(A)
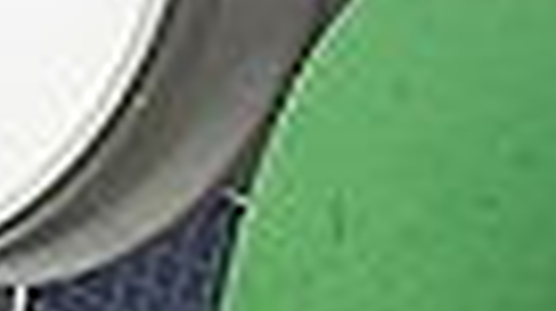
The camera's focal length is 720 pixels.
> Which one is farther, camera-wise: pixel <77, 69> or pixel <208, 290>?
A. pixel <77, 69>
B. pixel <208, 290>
B
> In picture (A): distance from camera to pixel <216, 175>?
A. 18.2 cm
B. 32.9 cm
B
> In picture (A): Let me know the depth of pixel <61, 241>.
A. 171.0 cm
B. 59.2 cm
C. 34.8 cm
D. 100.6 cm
C
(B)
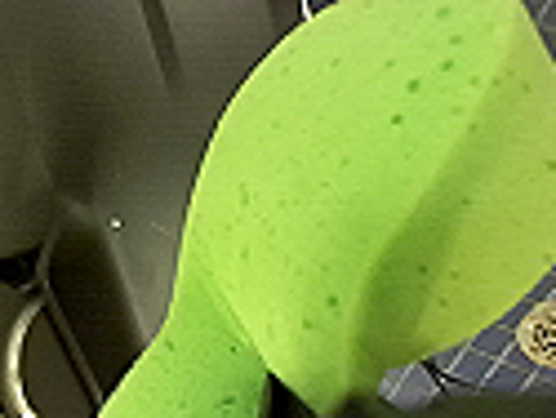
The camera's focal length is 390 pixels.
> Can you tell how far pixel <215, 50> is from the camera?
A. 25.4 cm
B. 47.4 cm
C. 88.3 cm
A
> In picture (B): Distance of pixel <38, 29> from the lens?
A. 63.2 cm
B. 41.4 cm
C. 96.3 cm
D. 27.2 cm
D
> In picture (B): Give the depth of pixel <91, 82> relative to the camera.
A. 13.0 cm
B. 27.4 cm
B
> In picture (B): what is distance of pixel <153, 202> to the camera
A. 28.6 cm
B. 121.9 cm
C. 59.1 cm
A
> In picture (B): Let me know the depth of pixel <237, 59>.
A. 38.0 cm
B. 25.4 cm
B
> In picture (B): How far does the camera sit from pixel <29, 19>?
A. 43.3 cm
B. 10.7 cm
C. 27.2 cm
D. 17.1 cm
C
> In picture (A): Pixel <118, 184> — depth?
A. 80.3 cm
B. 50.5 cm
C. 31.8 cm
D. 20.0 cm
C
